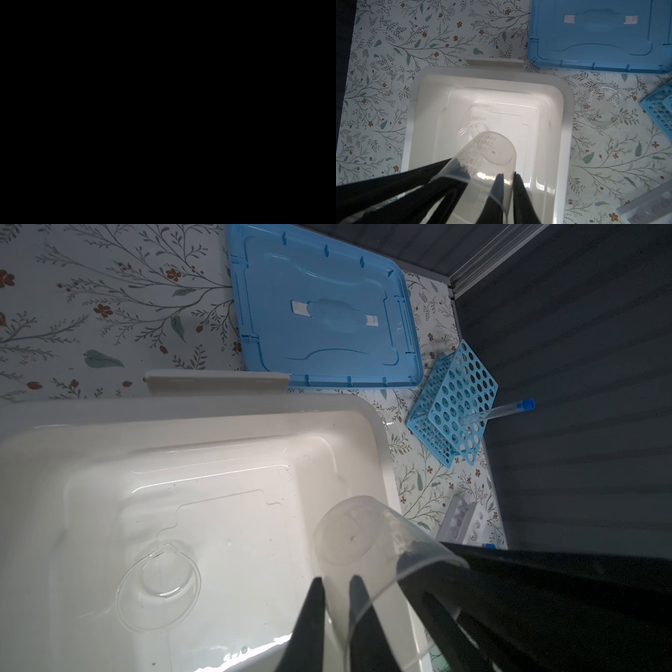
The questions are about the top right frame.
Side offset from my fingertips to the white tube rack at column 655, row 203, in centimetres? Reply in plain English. For the white tube rack at column 655, row 203: 32.1 centimeters to the right.
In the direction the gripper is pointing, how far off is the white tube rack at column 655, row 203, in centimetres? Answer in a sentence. It's 9.2 centimeters.
